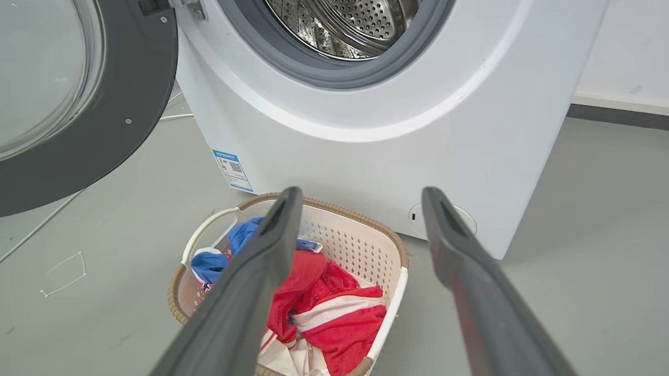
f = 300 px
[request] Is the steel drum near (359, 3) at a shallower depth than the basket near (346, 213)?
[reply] No
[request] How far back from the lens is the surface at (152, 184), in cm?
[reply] 87.6
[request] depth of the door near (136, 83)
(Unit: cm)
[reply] 44.4
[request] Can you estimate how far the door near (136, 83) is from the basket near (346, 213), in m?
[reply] 0.358
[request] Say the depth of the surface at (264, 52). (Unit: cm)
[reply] 46.6
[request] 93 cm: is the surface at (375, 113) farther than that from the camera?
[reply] No
